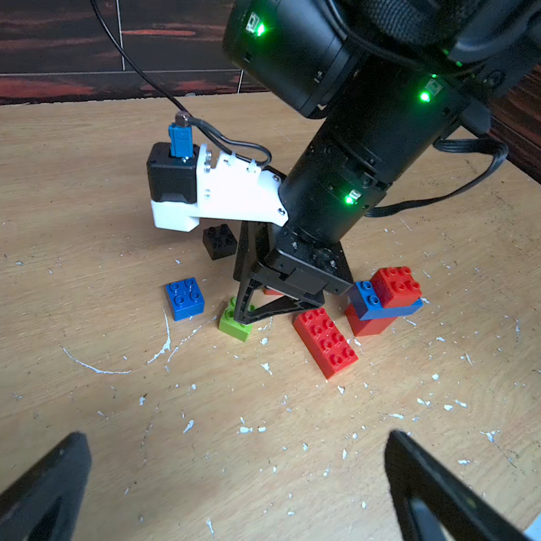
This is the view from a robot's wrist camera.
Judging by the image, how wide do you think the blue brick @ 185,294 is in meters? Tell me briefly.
Somewhere near 0.033 m.
